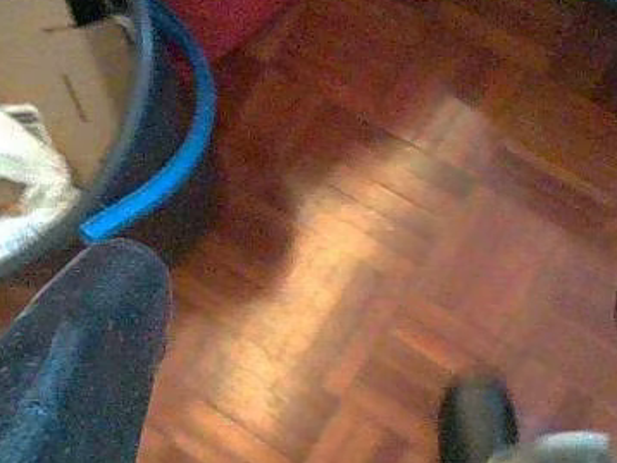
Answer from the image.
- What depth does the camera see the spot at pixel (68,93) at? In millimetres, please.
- 578 millimetres
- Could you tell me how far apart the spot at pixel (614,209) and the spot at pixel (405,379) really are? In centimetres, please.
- 25.9 centimetres
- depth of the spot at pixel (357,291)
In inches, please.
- 27.0 inches
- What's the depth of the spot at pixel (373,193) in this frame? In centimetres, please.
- 70.1 centimetres
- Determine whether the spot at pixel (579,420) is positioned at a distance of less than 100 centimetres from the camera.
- Yes
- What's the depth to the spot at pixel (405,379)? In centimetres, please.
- 66.2 centimetres
